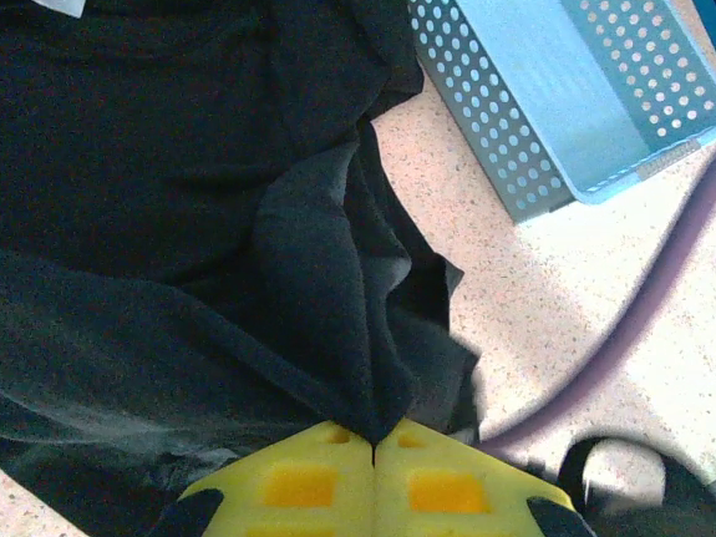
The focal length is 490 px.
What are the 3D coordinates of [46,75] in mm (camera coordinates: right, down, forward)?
(-208, -129, 324)

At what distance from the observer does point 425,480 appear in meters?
0.071

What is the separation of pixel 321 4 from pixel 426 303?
0.233 meters

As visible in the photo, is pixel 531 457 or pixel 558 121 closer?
pixel 531 457

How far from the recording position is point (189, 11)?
1.167 ft

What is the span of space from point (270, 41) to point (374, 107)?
0.093 meters

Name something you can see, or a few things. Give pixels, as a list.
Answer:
- purple cable [640,315]

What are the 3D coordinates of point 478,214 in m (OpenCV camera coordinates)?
(0.102, -0.045, 0.407)

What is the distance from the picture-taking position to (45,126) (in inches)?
12.39

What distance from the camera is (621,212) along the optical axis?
45.3 cm

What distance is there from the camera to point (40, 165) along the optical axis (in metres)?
0.307

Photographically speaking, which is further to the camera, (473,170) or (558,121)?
(558,121)

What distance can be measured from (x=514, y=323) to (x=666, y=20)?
0.997 ft

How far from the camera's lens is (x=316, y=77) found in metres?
0.353

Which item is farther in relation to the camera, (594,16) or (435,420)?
(594,16)

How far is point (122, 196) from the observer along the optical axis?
31.2 cm

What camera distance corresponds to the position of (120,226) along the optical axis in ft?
1.000

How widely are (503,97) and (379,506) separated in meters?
0.349
